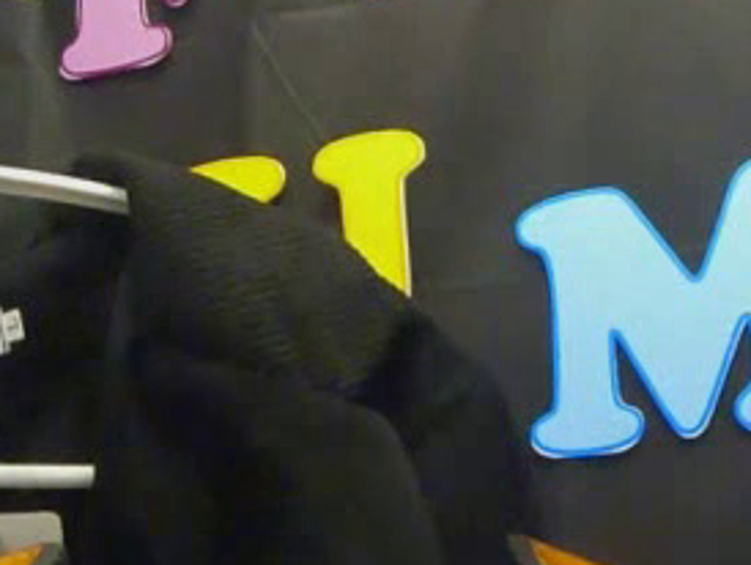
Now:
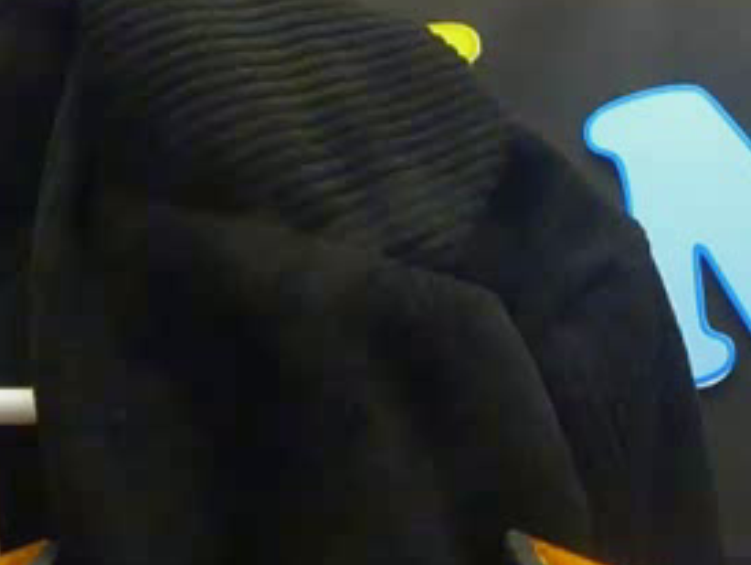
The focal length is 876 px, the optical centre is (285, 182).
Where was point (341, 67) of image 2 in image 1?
[293, 274]
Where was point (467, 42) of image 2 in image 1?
[411, 155]
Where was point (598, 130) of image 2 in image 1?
[529, 227]
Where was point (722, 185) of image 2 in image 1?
[636, 276]
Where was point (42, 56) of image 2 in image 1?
[102, 255]
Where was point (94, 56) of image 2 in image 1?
[140, 262]
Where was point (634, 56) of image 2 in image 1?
[562, 161]
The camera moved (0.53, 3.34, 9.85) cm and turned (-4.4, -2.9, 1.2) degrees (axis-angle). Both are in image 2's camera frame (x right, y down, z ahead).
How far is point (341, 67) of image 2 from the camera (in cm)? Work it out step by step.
Same point in image 1: (293, 274)
Lens distortion: too large to triangulate
Depth by eye: about 15.7 cm
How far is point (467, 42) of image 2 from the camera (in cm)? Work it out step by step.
Same point in image 1: (411, 155)
Lens distortion: too large to triangulate
Depth by eye: about 81.2 cm
